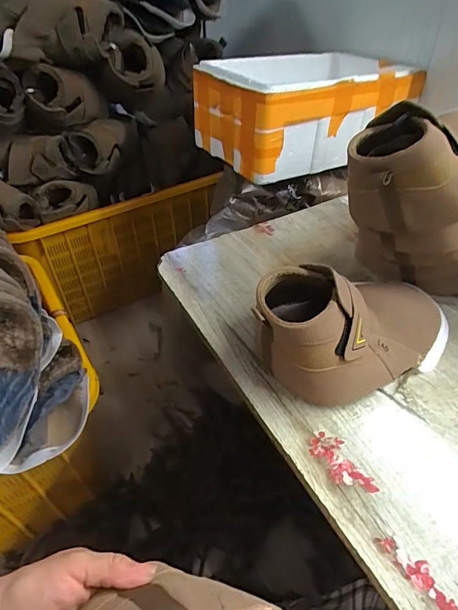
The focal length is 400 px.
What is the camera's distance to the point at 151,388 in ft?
3.757

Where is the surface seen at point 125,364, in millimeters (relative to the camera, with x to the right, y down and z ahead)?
(-314, 182, 1205)

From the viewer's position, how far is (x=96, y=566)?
28.1 centimetres

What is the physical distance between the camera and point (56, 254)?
3.752ft

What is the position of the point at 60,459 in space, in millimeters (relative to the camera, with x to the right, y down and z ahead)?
(-288, 264, 676)

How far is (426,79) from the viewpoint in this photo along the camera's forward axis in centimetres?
82.2

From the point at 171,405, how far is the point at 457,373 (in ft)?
2.540

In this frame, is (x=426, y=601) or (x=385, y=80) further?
(x=385, y=80)

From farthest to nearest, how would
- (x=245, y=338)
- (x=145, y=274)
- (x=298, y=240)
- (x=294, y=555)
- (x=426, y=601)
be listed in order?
(x=145, y=274), (x=294, y=555), (x=298, y=240), (x=245, y=338), (x=426, y=601)

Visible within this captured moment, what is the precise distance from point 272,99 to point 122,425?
84.4cm

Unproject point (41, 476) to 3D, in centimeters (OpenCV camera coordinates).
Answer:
(-32.0, 29.3, 67.4)

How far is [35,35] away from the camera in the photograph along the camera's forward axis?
0.816m

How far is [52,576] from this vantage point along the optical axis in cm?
27.4

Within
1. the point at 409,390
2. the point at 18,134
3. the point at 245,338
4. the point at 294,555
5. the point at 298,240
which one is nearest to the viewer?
the point at 409,390

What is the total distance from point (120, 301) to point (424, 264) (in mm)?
1100

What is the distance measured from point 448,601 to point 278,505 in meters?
0.560

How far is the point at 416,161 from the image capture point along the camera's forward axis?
391 mm

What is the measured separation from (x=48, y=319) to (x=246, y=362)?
34.9 centimetres

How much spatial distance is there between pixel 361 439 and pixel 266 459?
1.748ft

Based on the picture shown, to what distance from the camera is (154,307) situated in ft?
4.446

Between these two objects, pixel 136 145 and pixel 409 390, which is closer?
pixel 409 390

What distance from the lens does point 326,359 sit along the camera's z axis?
38.8cm

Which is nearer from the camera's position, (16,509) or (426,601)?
(426,601)
